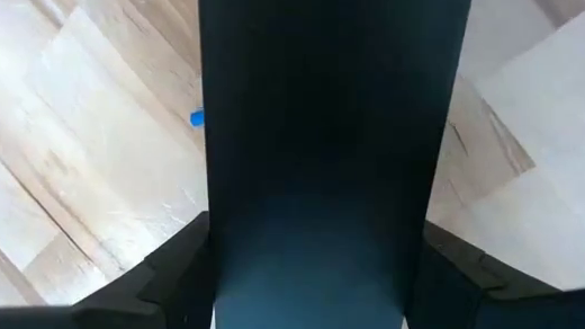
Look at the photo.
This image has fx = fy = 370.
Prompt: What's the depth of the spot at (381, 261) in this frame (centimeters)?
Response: Approximately 8.5 centimeters

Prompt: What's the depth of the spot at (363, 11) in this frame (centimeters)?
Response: Approximately 6.5 centimeters

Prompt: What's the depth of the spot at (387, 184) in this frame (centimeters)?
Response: Approximately 7.8 centimeters

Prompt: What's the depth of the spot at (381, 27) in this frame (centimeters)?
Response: Approximately 6.6 centimeters

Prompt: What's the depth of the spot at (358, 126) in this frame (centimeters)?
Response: Approximately 7.3 centimeters

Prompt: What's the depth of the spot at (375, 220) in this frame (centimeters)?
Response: Approximately 8.1 centimeters

